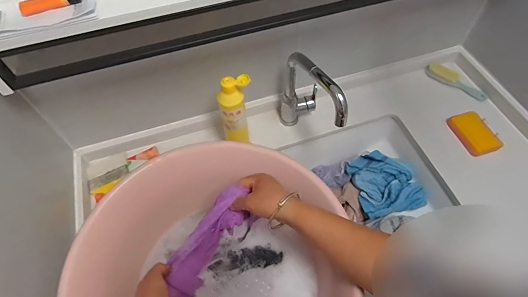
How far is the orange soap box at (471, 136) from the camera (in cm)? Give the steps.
Edges: (459, 114), (489, 153)
Real size: about 11.8 cm
Size in the image = sqrt((489 - 459)^2 + (153 - 114)^2) = 49 px
Focal length: about 330 px
Distance from the camera = focal length * real size / size in the image = 330 * 11.8 / 49 = 79.5 cm
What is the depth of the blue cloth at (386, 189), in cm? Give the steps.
Edges: (373, 150), (399, 212)
Real size: about 16.2 cm
Size in the image = sqrt((399 - 373)^2 + (212 - 150)^2) = 67 px
Distance from the camera = focal length * real size / size in the image = 330 * 16.2 / 67 = 79.8 cm
